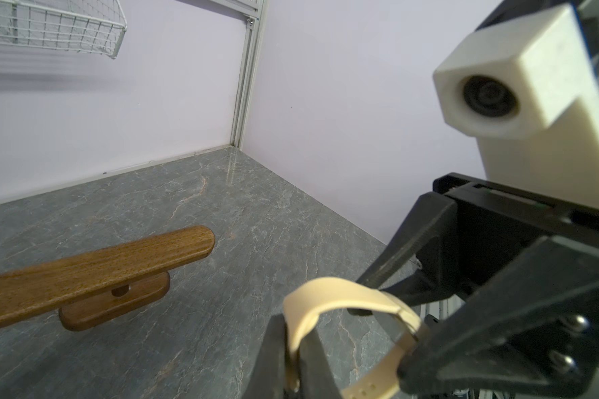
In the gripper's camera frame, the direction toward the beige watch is up.
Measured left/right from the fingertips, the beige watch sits 5 millimeters to the right.
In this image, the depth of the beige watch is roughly 82 millimeters.
